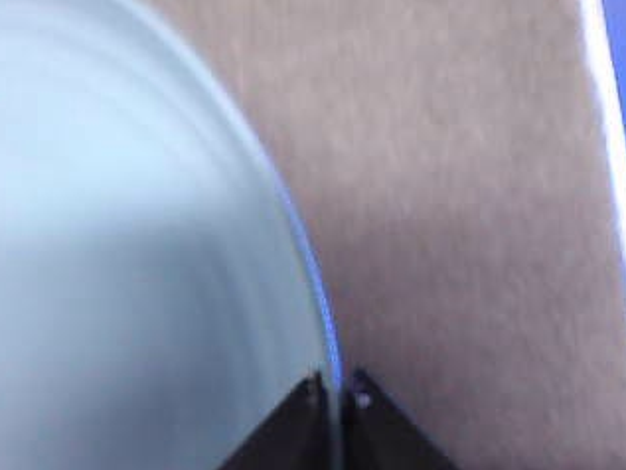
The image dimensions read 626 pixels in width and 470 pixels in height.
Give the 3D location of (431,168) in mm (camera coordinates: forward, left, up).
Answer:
(244, -32, 18)

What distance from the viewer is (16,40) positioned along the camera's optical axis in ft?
0.568

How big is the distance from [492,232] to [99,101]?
0.110 metres

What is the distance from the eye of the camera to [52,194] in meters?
0.174

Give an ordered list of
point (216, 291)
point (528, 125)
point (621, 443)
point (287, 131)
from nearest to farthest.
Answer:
point (216, 291), point (621, 443), point (528, 125), point (287, 131)

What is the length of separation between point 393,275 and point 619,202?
6.2 centimetres

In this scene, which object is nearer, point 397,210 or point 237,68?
point 397,210

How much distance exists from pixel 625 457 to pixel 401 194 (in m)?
0.088

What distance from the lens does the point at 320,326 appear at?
163 millimetres

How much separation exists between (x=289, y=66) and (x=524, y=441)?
12.7 centimetres

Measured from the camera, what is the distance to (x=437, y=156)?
0.800ft

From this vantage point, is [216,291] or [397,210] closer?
[216,291]

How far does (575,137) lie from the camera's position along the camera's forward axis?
0.229 metres

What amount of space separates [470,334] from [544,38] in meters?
0.081

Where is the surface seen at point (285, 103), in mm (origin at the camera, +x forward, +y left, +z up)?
(267, 8, 39)

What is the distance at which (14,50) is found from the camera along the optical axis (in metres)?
0.173

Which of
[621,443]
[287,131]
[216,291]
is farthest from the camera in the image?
[287,131]

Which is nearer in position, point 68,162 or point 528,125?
point 68,162

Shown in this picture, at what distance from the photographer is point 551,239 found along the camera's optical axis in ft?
0.746

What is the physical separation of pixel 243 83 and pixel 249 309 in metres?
0.124

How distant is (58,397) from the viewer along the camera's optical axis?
6.81 inches

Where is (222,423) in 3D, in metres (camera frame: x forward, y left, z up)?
(0.165, 0.017, -0.034)

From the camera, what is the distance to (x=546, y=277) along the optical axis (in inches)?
8.92
